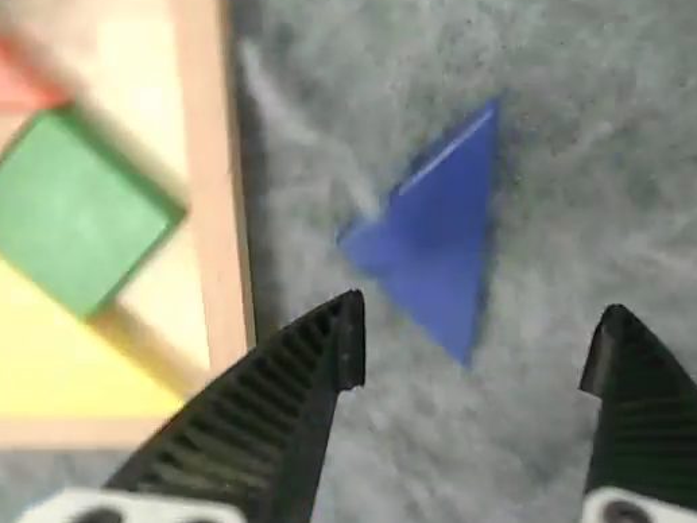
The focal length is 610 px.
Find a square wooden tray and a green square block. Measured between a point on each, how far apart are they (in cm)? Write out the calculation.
Square wooden tray: at (122, 0), depth: about 13.4 cm
Green square block: at (62, 206), depth: about 13.8 cm
Gap across the image: about 4.7 cm
Depth gap = 13.8 - 13.4 = 0.4 cm
Distance = sqrt(gap across the image^2 + depth gap^2) = sqrt(4.7^2 + 0.4^2) = 4.7 cm
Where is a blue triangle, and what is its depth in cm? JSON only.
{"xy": [423, 247], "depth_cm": 14.8}
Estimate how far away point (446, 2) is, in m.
0.135
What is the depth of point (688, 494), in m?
0.078
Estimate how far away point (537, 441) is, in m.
0.171
